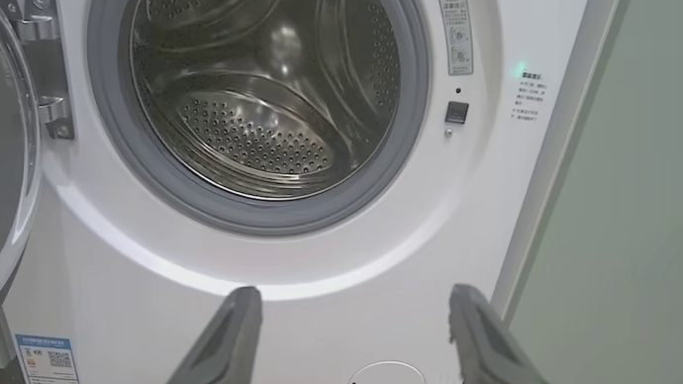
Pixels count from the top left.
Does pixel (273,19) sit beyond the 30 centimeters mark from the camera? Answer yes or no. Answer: yes
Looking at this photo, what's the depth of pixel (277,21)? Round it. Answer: ~49 centimeters
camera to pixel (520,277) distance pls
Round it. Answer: ~61 centimeters
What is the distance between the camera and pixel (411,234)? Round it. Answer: ~58 centimeters
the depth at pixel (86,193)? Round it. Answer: ~55 centimeters
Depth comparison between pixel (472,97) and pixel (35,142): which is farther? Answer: pixel (472,97)
